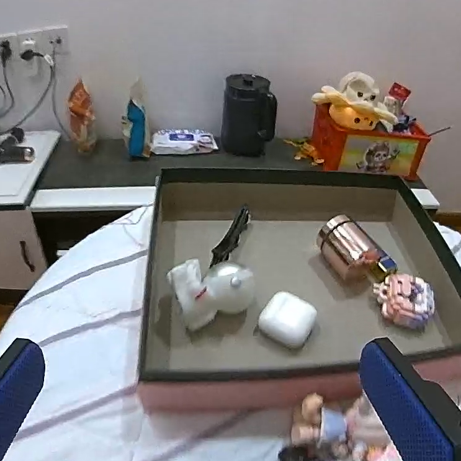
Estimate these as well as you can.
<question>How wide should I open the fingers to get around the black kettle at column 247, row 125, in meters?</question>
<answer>approx. 0.156 meters</answer>
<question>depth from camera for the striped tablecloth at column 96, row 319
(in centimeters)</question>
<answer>approx. 31.5 centimeters</answer>
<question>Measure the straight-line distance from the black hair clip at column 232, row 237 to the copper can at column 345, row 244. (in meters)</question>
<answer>approx. 0.110 meters</answer>
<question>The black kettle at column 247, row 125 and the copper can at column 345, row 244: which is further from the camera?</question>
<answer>the black kettle</answer>
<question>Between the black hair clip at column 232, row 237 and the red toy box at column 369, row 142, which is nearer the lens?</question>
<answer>the black hair clip</answer>
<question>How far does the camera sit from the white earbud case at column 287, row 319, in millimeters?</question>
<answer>approx. 293 millimeters</answer>
